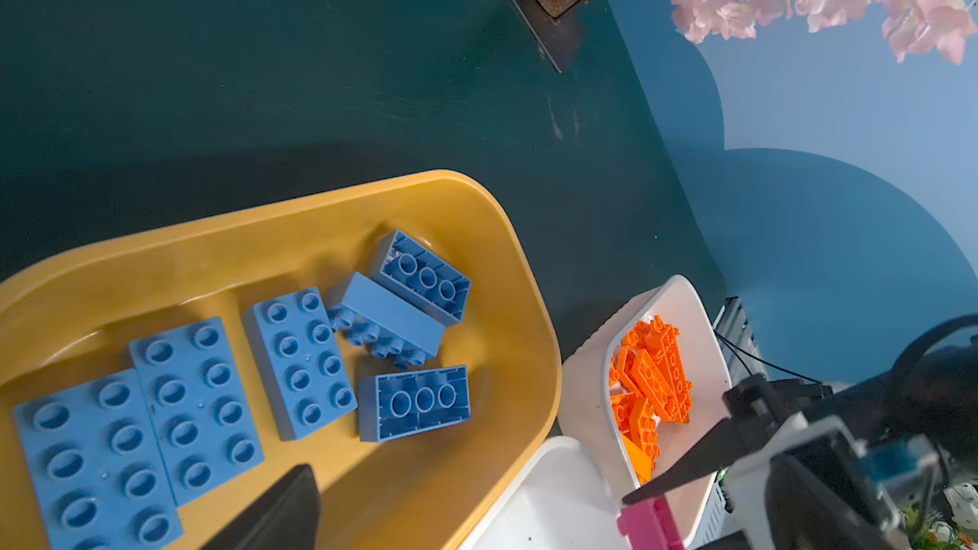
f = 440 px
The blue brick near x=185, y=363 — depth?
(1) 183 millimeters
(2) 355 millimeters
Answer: 1
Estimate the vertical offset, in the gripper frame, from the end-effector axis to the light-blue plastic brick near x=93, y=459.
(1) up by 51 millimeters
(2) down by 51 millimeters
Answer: 2
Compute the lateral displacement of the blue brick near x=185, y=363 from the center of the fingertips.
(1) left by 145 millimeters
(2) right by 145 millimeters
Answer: 1
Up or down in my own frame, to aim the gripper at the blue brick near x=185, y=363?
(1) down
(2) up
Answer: 1
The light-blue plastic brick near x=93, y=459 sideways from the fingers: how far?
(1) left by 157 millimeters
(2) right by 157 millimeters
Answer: 1
